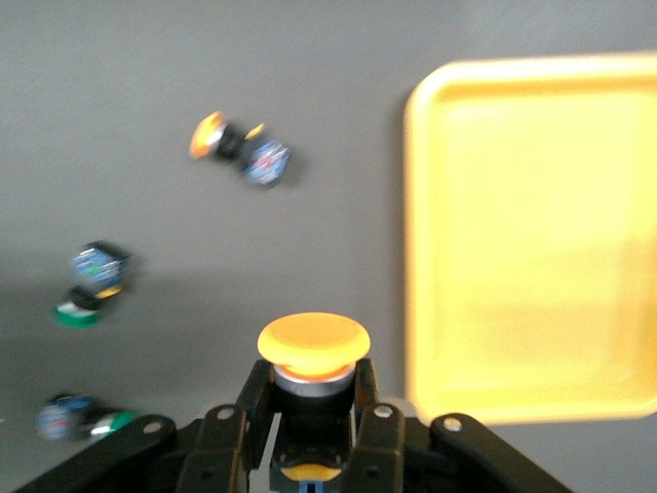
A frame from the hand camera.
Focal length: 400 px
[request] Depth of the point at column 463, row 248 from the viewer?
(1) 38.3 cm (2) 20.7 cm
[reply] 1
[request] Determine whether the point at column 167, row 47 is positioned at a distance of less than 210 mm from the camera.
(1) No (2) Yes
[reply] 1
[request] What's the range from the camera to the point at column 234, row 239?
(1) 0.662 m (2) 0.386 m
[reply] 2
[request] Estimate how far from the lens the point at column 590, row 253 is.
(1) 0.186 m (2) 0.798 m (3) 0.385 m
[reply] 3
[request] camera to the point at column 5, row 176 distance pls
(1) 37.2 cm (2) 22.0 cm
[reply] 1
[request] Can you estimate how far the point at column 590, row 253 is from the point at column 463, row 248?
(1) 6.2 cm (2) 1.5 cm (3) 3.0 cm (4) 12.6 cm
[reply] 4
